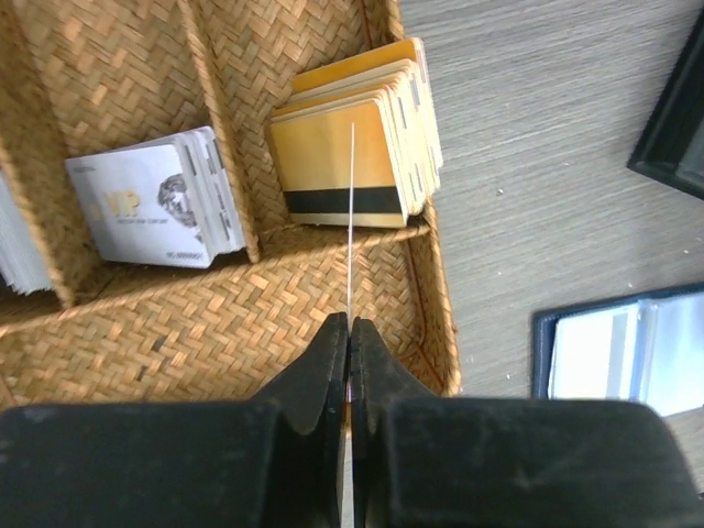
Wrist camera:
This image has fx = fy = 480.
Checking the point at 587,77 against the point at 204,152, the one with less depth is the point at 204,152.
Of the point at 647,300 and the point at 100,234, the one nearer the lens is the point at 100,234.
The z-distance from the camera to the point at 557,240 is 303 millimeters.
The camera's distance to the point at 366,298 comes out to 292 millimeters.
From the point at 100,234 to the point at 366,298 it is 149 millimeters.
